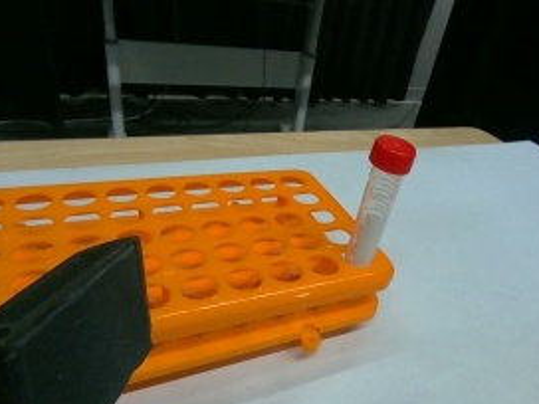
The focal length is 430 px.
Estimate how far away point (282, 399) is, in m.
0.219
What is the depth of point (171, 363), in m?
0.202
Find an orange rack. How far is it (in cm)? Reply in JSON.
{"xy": [256, 288], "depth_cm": 21.7}
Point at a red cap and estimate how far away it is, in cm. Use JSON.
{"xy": [391, 153], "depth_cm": 20.0}
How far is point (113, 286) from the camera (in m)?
0.074
